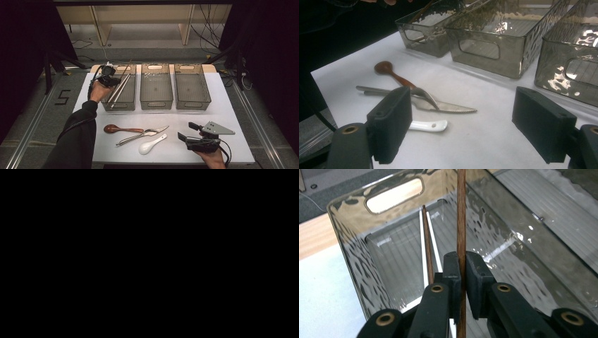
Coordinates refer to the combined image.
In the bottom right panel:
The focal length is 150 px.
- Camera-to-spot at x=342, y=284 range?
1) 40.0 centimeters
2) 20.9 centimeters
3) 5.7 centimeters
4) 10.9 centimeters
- 2) 20.9 centimeters
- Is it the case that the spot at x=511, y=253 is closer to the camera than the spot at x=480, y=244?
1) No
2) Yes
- 2) Yes
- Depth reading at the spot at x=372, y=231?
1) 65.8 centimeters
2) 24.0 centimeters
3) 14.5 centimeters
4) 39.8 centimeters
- 2) 24.0 centimeters
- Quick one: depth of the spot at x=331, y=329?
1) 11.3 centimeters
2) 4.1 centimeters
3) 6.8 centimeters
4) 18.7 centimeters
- 4) 18.7 centimeters
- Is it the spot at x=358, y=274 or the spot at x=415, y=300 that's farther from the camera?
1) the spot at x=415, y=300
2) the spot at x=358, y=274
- 1) the spot at x=415, y=300
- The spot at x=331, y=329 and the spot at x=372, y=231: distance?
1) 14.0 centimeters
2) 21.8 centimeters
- 1) 14.0 centimeters
